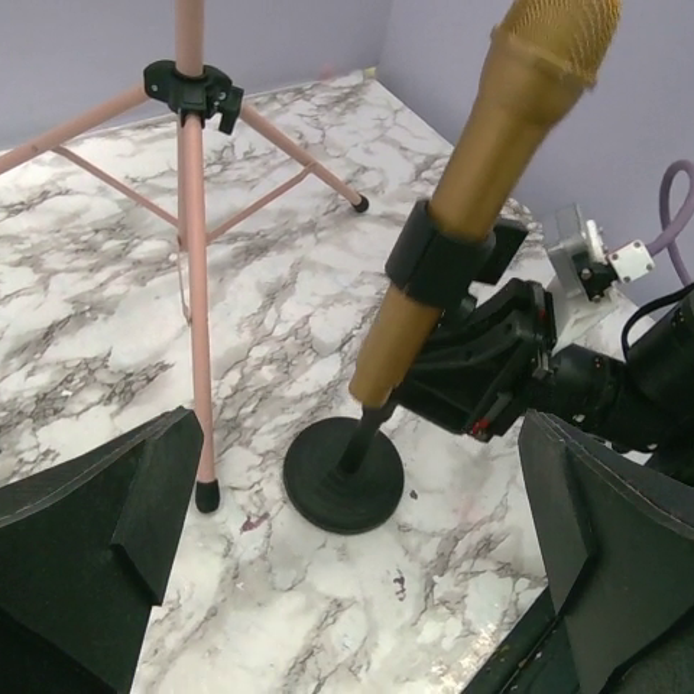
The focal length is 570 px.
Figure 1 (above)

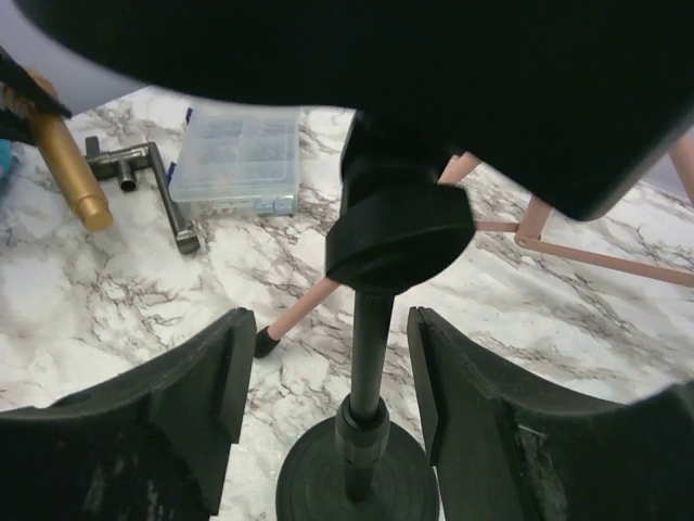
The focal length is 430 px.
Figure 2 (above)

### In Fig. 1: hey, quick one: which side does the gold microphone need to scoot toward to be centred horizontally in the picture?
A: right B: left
B

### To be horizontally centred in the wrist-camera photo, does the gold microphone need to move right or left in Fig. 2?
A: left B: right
B

